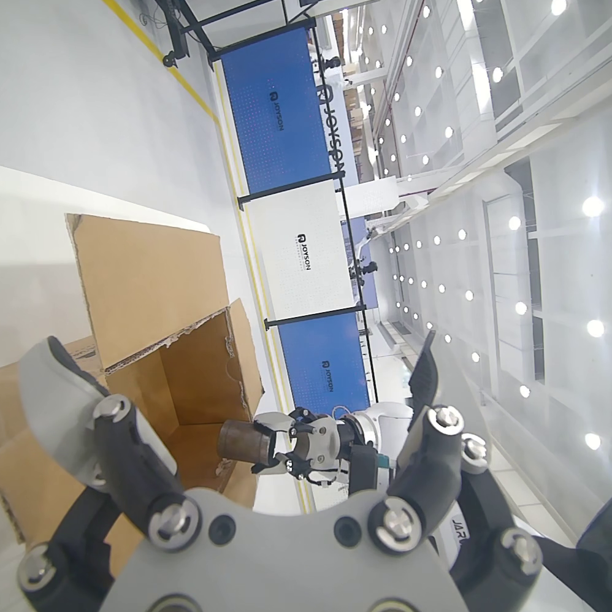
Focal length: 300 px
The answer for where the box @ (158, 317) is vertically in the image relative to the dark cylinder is up.
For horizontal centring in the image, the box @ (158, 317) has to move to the right.
